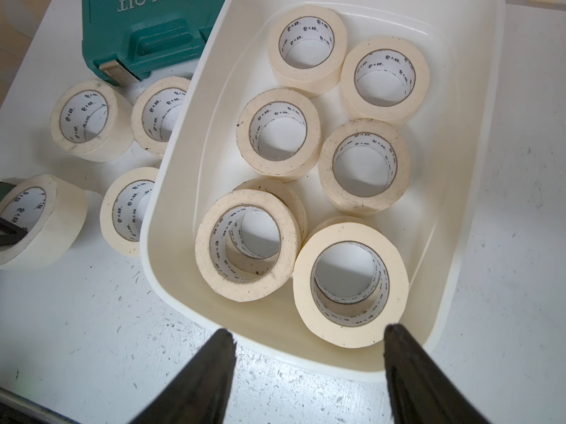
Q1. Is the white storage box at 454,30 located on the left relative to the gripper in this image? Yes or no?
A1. No

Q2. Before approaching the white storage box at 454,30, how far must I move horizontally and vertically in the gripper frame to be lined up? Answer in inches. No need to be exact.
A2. right: 8 and up: 6

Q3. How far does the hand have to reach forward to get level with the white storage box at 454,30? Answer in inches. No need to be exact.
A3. 13

